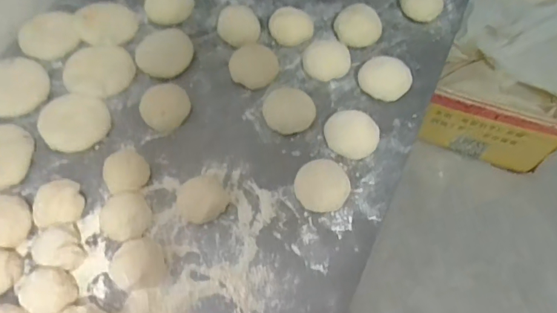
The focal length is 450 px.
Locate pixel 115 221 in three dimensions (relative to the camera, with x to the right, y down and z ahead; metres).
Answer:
(-0.187, 0.075, 0.516)

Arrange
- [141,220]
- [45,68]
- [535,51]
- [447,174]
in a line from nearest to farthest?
[141,220]
[45,68]
[535,51]
[447,174]

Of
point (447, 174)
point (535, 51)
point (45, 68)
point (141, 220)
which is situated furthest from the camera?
point (447, 174)

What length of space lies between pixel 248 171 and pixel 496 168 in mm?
1171

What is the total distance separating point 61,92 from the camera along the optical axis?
24.72 inches

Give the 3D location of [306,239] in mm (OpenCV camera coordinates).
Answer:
(33, 98, 531)

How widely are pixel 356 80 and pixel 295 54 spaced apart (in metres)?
0.100

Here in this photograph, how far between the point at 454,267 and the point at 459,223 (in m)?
0.138

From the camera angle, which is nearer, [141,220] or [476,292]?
[141,220]

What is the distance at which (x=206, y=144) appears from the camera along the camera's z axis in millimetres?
600

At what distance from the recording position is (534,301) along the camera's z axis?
1265 millimetres

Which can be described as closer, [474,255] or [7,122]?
[7,122]

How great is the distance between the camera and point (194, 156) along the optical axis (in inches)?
23.26

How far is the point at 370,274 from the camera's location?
1.392 m

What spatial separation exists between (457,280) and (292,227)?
100.9cm

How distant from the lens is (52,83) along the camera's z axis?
650 millimetres

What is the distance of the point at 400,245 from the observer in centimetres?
141.8

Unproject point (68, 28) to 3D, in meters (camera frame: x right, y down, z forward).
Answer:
(-0.315, -0.192, 0.675)

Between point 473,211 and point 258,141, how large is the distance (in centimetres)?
105.1

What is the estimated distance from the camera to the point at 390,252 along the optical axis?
1416 millimetres

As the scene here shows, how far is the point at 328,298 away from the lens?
502mm

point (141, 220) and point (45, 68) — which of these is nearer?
point (141, 220)

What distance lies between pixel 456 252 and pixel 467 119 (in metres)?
0.407
